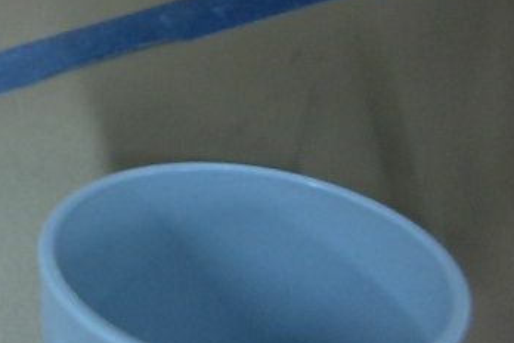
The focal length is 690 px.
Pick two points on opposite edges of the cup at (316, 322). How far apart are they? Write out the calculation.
True size ≈ 8.5 cm
Endpoints: (43, 322), (467, 322)
Size in the image = 467 - 43 = 424 px
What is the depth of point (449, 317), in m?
0.144
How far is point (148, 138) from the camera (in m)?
0.173
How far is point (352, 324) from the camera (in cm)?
16.1
